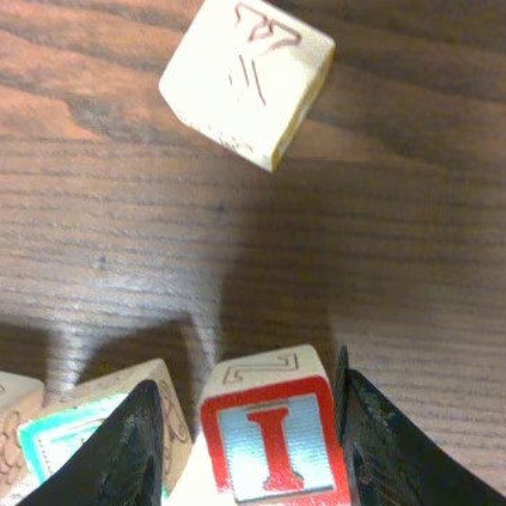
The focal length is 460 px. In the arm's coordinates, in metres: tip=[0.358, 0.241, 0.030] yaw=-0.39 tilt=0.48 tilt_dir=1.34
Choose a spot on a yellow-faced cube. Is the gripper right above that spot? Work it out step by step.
Yellow-faced cube: at (246, 72)
Where the gripper would land: (241, 410)
Gap right in the image ≈ 0.001 m
Gap up in the image ≈ 0.075 m
Image right, in the arm's axes = (cos(yaw), sin(yaw)) = (cos(-0.39), sin(-0.39)) = (0.925, -0.380)
Image up, in the arm's axes = (-sin(yaw), cos(yaw)) = (0.380, 0.925)
Move = gap right * image right + gap up * image up = 0.001 * (0.925, -0.380) + 0.075 * (0.380, 0.925) = (0.029, 0.069) m
Goal = tip + move = (0.358, 0.241) + (0.029, 0.069) = (0.387, 0.310) m
Length of the move = sqrt(0.029^2 + 0.069^2) = 0.075 m
Lined up (within 0.02 m)? 0.075 >= 0.02, so no
